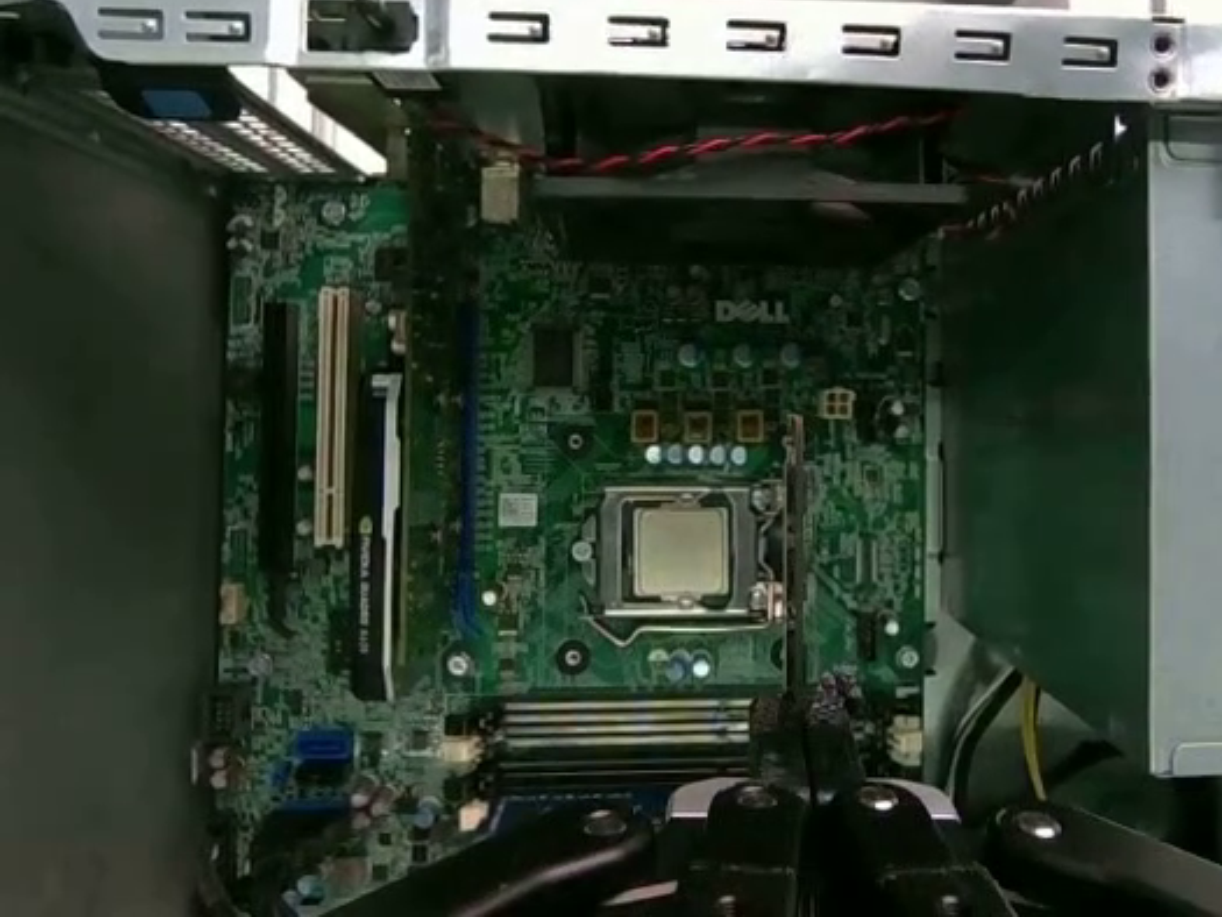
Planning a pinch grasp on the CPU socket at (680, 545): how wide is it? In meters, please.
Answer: 0.055 m
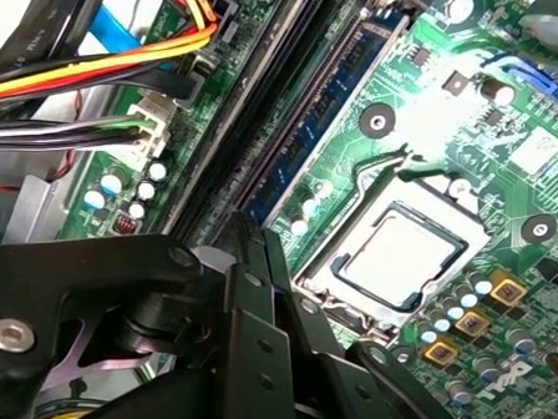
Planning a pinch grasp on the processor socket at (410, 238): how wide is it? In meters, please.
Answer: 0.056 m
